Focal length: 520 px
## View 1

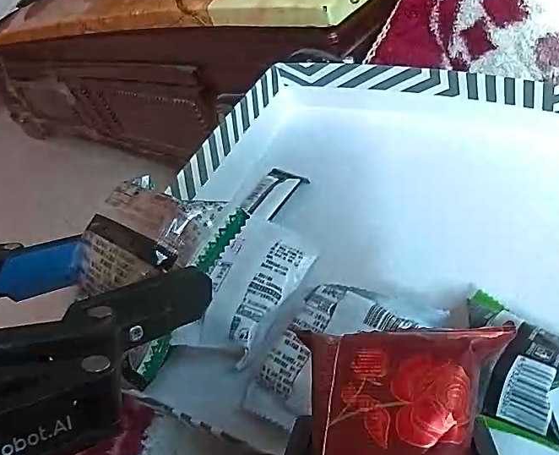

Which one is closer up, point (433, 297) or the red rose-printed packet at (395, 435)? the red rose-printed packet at (395, 435)
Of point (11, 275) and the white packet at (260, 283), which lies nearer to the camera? point (11, 275)
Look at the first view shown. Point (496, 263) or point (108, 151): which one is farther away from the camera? point (108, 151)
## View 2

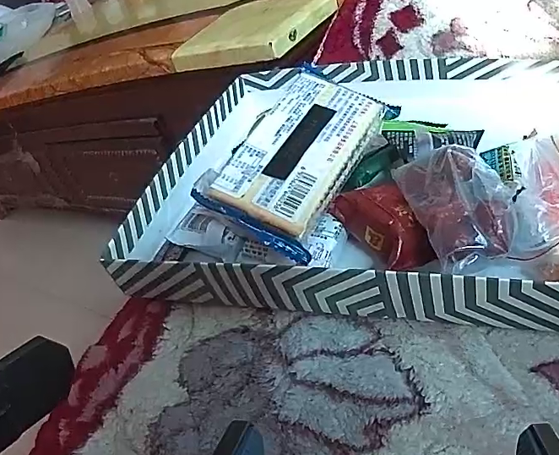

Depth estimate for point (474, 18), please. around 39.3 cm
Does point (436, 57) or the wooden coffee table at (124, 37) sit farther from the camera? the wooden coffee table at (124, 37)
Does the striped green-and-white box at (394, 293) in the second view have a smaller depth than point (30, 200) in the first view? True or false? true
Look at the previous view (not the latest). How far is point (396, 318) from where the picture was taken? around 19.6 cm
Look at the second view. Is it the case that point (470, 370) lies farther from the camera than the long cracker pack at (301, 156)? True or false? false
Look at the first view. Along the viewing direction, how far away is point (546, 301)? around 20.0 cm
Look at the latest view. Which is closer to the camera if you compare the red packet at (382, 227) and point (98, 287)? the red packet at (382, 227)
